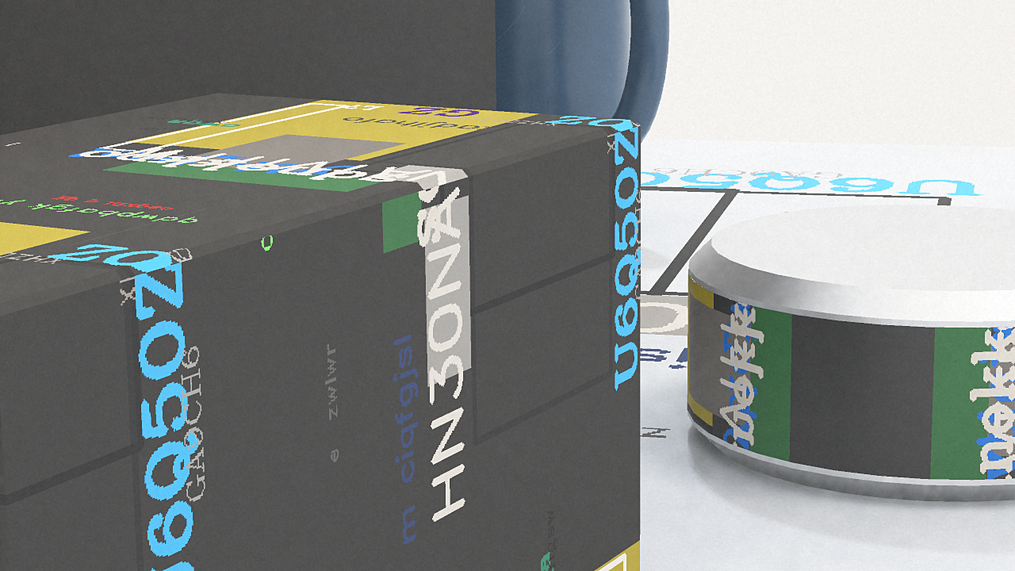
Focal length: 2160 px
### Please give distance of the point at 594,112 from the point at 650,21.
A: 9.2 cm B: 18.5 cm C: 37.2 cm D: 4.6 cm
D: 4.6 cm

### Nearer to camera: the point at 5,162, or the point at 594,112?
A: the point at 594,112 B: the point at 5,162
B: the point at 5,162

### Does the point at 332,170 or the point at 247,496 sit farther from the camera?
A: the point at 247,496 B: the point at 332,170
B: the point at 332,170

